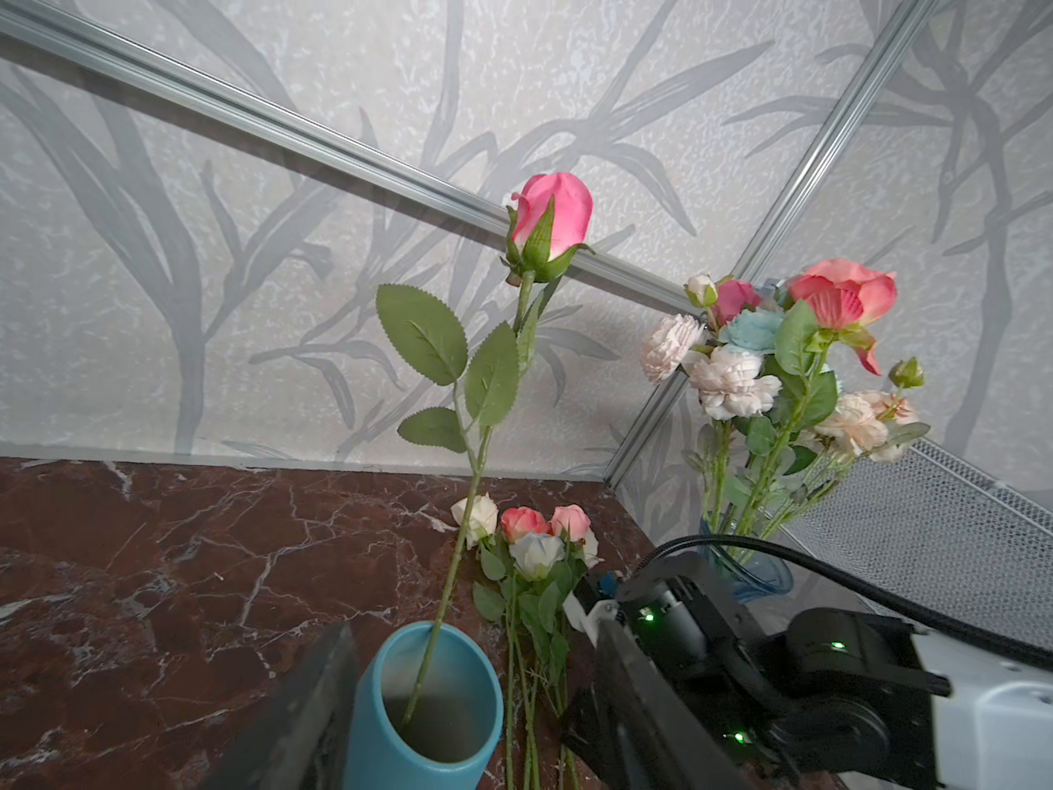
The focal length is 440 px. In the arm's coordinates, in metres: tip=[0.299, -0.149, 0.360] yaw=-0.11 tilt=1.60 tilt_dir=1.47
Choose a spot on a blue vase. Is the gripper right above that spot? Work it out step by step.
Blue vase: at (371, 725)
Going straight down, the gripper lands: below the picture
Error right in the picture ≈ 0.011 m
Error up in the picture ≈ 0.063 m
Picture right, in the arm's axes = (cos(yaw), sin(yaw)) = (cos(-0.11), sin(-0.11)) = (0.994, -0.110)
Picture up, in the arm's axes = (-sin(yaw), cos(yaw)) = (0.110, 0.994)
Move = error right × picture right + error up × picture up = 0.011 × (0.994, -0.110) + 0.063 × (0.110, 0.994) = (0.018, 0.061) m
Goal = tip + move = (0.299, -0.149) + (0.018, 0.061) = (0.317, -0.088) m
Length of the move = √(0.018² + 0.061²) = 0.064 m
Lined up (within 0.02 m)? 0.064 ≥ 0.02, so no
